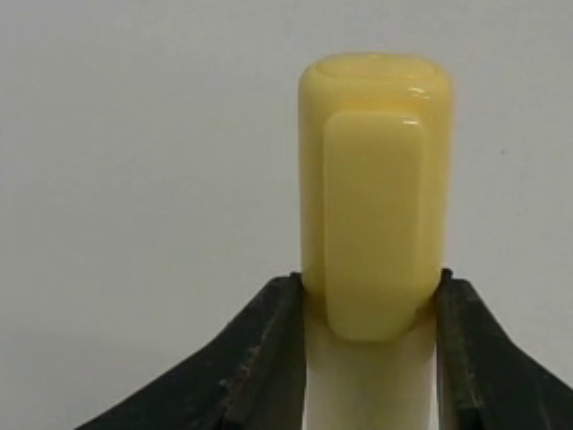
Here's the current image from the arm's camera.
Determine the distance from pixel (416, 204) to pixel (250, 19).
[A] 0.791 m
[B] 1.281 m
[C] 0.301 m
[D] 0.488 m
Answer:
[C] 0.301 m
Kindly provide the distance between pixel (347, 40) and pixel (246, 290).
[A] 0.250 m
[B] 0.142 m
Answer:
[B] 0.142 m
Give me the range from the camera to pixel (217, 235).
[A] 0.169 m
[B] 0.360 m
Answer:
[B] 0.360 m
